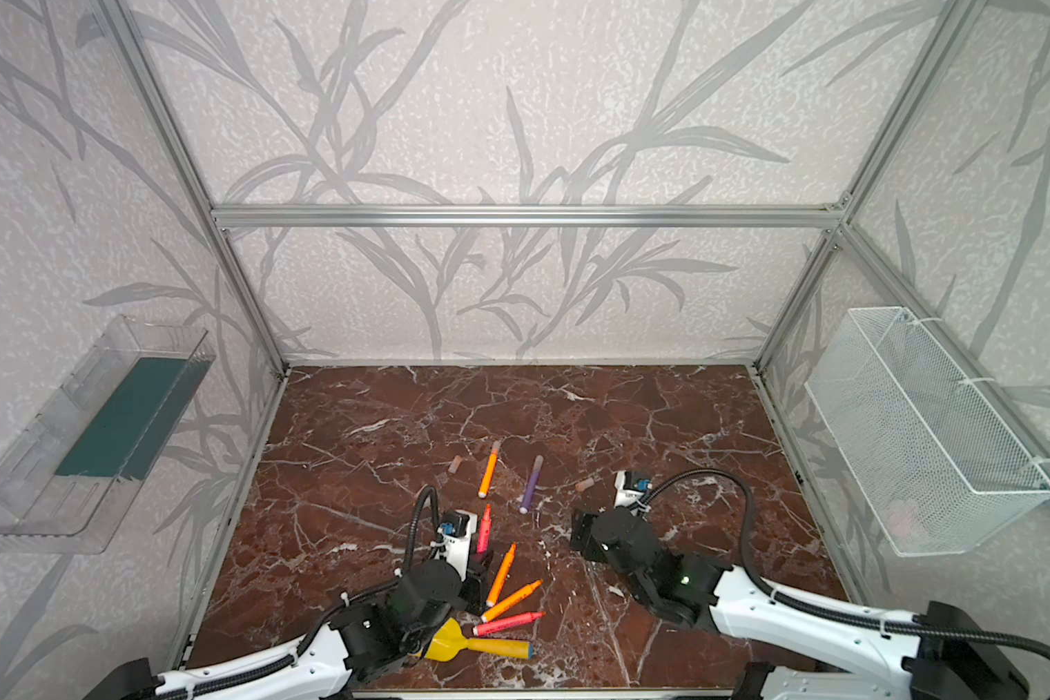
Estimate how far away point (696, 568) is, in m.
0.603
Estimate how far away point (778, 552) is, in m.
0.935
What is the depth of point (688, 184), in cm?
94.6
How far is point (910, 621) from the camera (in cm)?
45.6
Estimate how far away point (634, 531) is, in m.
0.610
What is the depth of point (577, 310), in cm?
117.4
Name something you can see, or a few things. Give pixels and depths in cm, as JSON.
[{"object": "white wire basket", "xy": [924, 483], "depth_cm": 78.5}]
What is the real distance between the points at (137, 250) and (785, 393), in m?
1.338
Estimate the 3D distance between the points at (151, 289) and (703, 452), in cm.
107.3
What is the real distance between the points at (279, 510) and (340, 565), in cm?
17.9
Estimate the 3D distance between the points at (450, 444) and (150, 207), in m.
0.671
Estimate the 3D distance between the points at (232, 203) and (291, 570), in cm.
69.0
